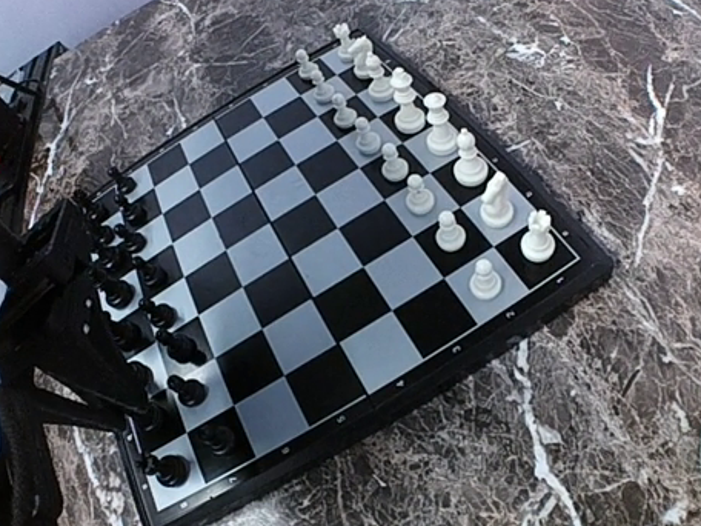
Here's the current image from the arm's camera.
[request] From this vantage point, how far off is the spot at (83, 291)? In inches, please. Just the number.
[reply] 8.2
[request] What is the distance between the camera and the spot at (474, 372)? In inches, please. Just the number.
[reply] 10.1
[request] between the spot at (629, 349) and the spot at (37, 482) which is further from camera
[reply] spot at (629, 349)
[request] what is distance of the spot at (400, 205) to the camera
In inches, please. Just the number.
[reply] 11.8
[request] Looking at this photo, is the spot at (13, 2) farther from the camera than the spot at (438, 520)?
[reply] yes
